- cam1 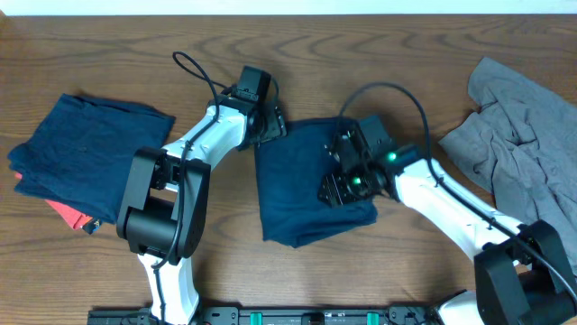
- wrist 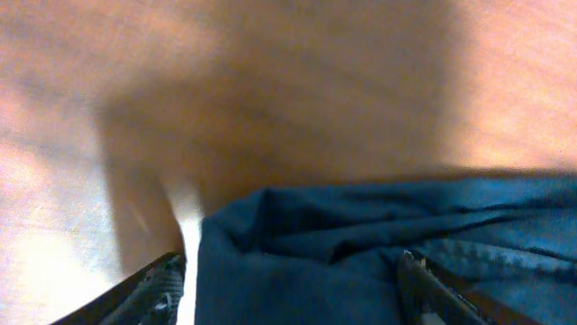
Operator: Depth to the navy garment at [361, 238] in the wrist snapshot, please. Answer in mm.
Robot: 104
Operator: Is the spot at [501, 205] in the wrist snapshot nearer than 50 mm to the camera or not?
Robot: No
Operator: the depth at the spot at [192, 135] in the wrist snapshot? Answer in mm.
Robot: 88
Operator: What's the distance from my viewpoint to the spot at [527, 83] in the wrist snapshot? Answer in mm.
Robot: 110
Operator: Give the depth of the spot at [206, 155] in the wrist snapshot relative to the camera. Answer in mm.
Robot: 91
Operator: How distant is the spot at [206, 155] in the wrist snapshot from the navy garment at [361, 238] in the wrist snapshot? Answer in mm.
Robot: 61
